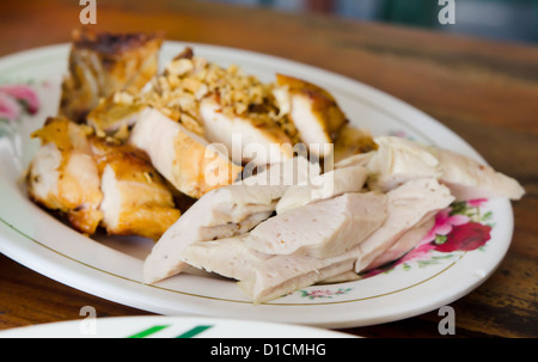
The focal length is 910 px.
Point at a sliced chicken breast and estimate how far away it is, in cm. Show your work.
Pixel: (221, 216)
Edges: (144, 268), (306, 160)
Apparent size = sqrt((306 - 144)^2 + (268 - 160)^2) = 195 px
True size ≈ 8.0 cm
Distance from the camera = focal length * true size / apparent size = 910 * 8.0 / 195 = 37.3 cm
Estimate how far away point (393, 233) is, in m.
0.390
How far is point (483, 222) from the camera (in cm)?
41.1
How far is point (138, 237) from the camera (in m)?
0.419
